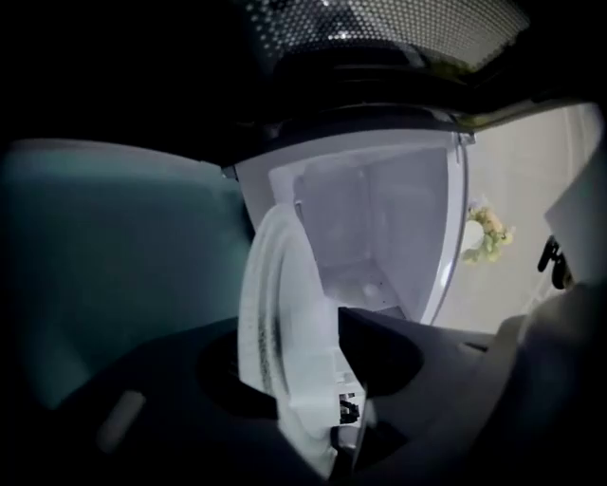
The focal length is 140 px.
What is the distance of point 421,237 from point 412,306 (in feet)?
0.446

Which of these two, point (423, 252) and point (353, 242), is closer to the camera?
point (423, 252)

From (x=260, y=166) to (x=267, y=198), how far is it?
0.028 meters

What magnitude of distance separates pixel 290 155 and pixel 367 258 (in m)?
0.345

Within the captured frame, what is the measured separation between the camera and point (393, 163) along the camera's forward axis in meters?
0.192

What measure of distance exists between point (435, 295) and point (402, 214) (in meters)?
0.143

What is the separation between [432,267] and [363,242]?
20.8 centimetres

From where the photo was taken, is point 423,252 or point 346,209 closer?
point 423,252

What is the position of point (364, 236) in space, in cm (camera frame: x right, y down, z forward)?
(14.9, -0.9, 35.4)

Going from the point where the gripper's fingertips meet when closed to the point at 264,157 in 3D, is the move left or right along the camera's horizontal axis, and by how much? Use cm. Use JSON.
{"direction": "left", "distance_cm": 4.3}

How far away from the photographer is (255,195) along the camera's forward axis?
11.8 cm

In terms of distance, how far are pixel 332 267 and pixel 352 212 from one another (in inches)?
6.13

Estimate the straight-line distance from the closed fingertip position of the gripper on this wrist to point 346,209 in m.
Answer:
0.264

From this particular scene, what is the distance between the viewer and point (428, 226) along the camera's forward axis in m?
0.151

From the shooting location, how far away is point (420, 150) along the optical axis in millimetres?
124

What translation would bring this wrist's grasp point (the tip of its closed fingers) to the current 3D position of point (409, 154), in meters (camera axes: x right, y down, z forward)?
(0.126, -0.167, 0.037)

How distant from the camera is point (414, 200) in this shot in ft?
0.560

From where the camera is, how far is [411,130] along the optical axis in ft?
0.308

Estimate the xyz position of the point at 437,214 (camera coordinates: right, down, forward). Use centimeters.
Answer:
(15.1, -2.9, 13.0)

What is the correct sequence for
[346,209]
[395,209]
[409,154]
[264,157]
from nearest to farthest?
[264,157]
[409,154]
[395,209]
[346,209]

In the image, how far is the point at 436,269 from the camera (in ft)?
0.492

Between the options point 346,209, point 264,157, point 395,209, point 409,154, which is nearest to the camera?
point 264,157

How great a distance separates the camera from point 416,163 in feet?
0.463

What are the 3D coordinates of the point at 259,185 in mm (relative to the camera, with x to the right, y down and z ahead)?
(-41, -47, 115)

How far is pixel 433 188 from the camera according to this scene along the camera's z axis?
0.125 meters

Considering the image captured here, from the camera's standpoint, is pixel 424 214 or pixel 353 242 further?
pixel 353 242
